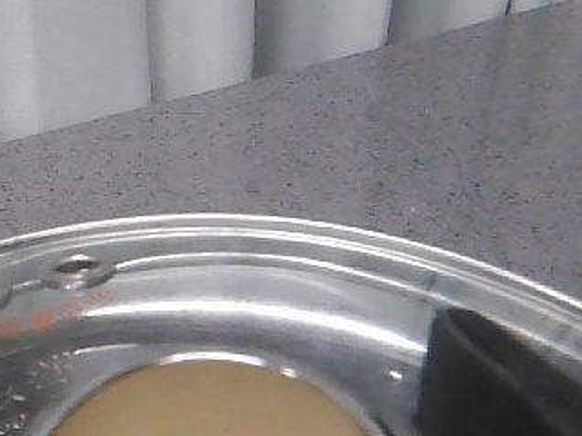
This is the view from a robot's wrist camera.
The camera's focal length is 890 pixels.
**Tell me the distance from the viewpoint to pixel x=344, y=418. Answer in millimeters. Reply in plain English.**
Looking through the camera, pixel x=344, y=418 is about 100 mm away.

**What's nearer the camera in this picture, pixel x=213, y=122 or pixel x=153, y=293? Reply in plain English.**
Looking at pixel x=213, y=122 and pixel x=153, y=293, what sits nearer the lens is pixel x=153, y=293.

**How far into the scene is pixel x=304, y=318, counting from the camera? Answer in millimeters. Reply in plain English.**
The distance between the lens and pixel x=304, y=318 is 218 mm.

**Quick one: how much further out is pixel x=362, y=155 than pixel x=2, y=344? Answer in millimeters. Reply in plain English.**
From the camera, pixel x=362, y=155 is more distant than pixel x=2, y=344 by 313 mm.

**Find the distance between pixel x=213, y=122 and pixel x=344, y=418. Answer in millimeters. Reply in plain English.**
Between pixel x=213, y=122 and pixel x=344, y=418, the distance is 447 mm.

